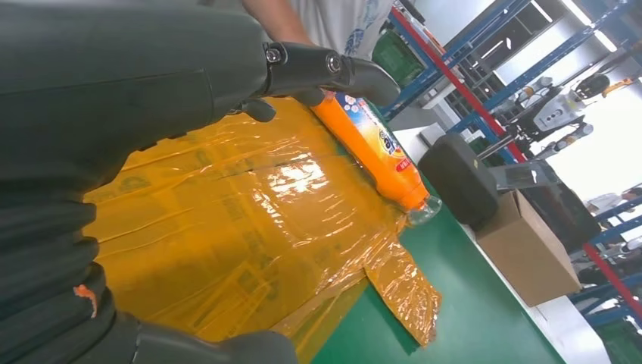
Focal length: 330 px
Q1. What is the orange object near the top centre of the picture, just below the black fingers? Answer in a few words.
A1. An orange plastic bottle

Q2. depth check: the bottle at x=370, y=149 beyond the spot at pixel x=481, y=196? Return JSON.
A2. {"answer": false}

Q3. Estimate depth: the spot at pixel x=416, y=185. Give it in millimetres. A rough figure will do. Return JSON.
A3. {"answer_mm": 544}

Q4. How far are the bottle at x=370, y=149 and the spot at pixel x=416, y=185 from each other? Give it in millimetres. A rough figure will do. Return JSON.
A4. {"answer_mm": 98}

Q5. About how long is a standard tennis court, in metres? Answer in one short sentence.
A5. A standard tennis court is about 24 metres long.

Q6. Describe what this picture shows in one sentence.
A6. A black robotic hand reaches over a green table where an orange bottle lies on a package wrapped in shiny yellow plastic, with a person standing behind it and metal racks in the background.

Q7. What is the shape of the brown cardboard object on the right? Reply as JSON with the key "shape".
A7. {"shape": "box-shaped"}

